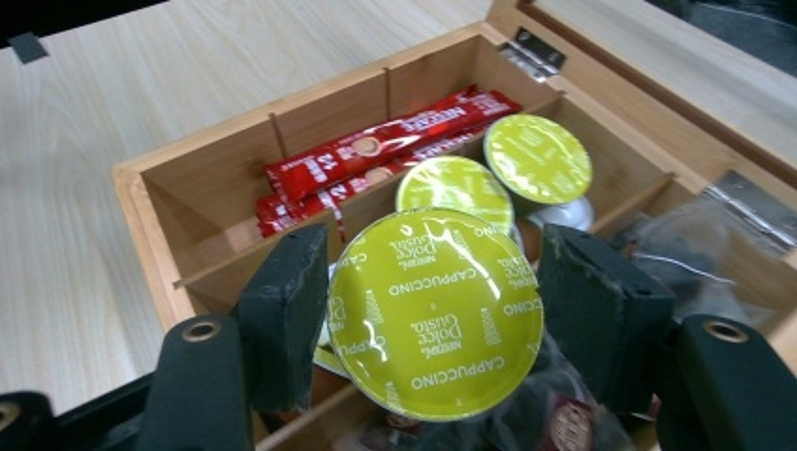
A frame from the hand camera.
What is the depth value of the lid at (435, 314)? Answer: 8.0 cm.
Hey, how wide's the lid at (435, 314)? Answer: 4.3 cm.
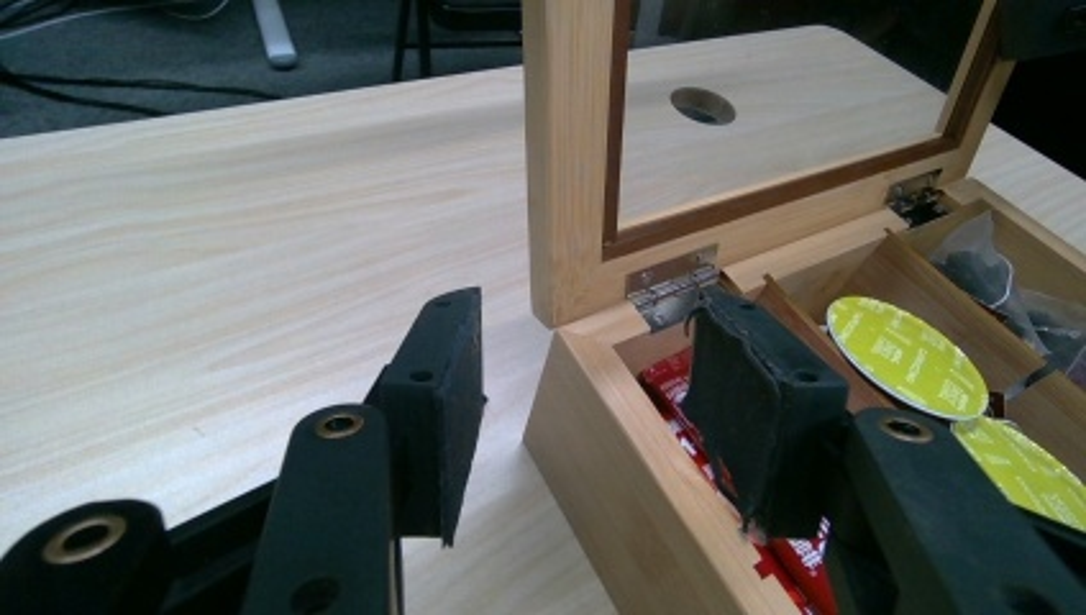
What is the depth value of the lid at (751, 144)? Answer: 38.4 cm.
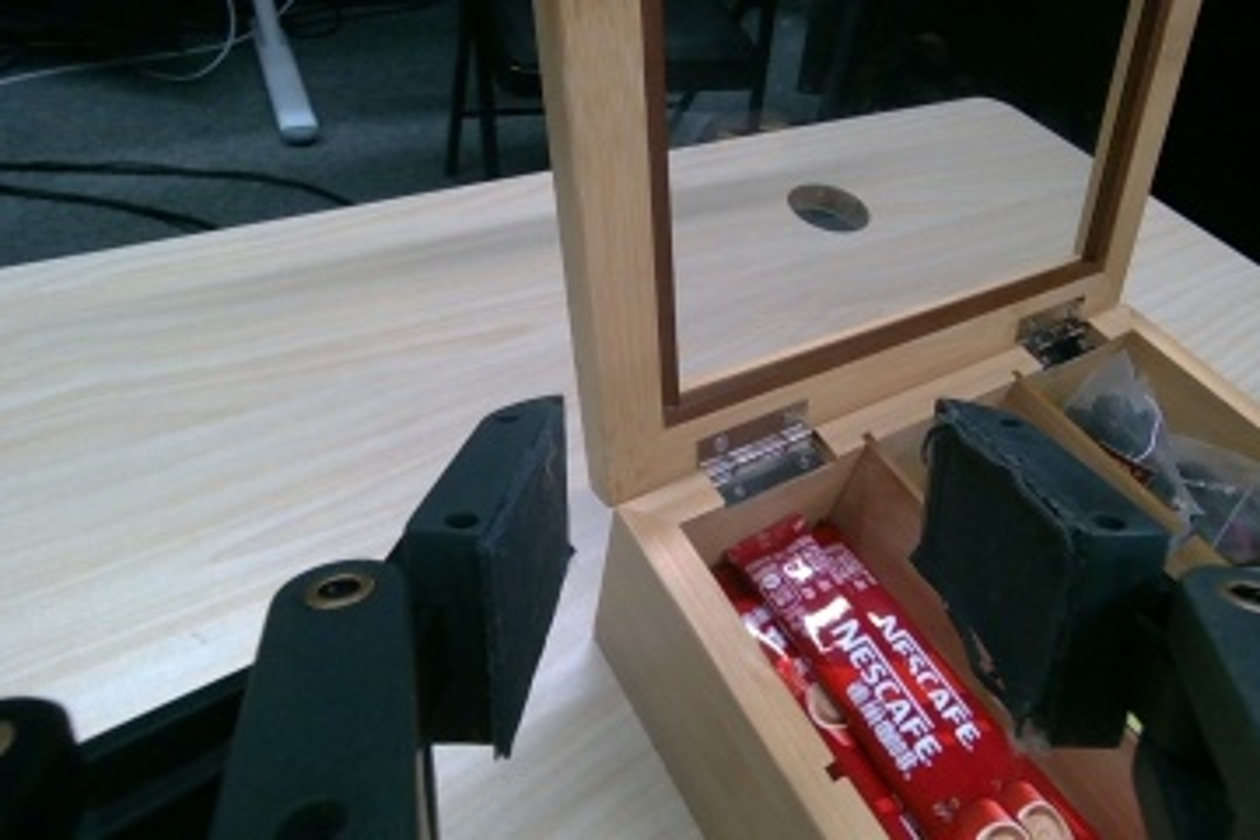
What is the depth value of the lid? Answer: 20.9 cm.
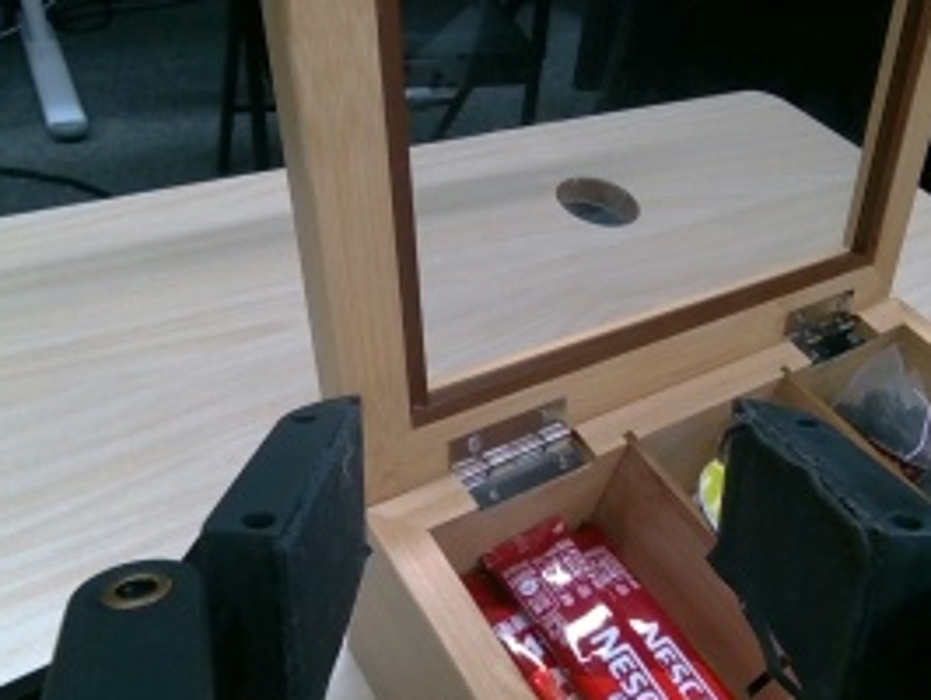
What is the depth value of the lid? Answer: 24.2 cm.
